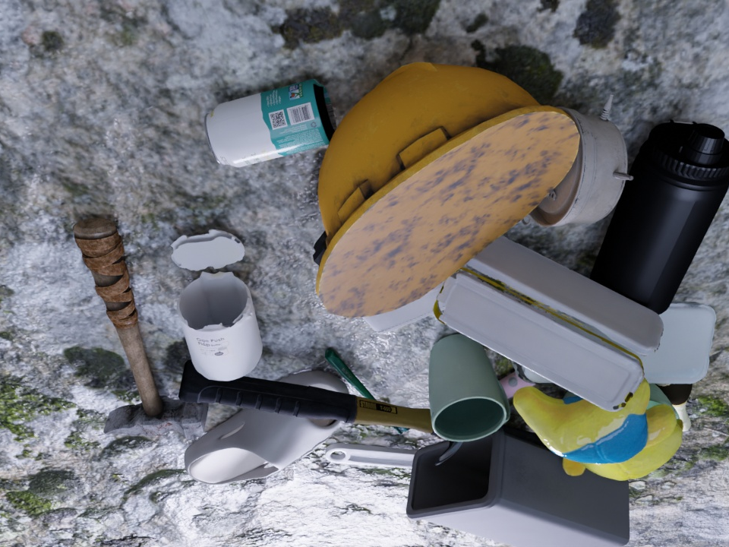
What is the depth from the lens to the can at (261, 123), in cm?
58.5
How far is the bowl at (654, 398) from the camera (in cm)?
88.8
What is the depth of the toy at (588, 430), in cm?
76.6
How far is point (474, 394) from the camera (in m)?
0.772
